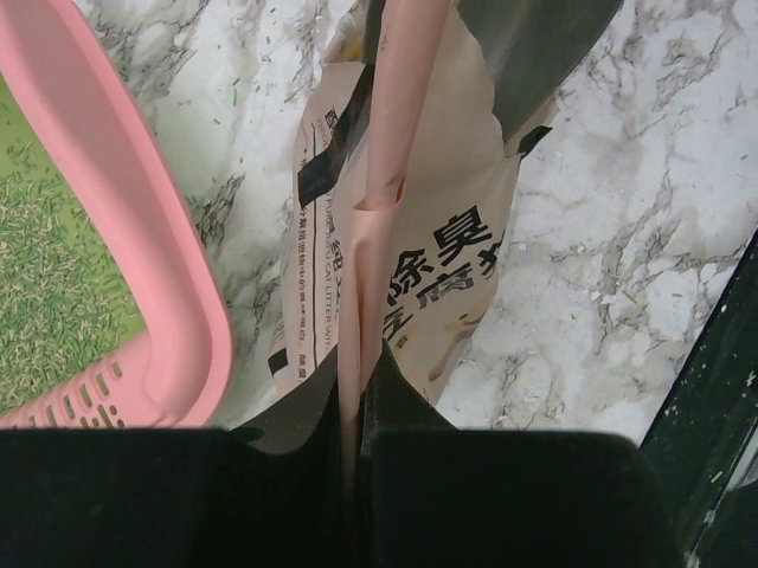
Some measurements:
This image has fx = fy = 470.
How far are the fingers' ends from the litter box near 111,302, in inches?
12.0 inches.
